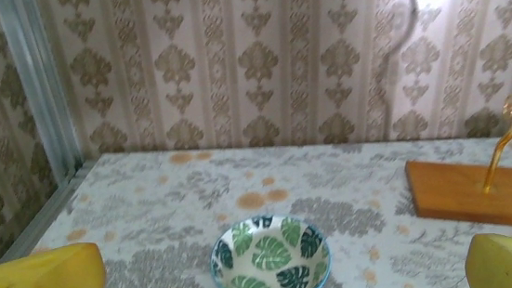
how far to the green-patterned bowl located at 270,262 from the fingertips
0.344 m
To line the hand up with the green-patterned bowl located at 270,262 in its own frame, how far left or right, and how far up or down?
0.010 m to the left / 0.252 m down
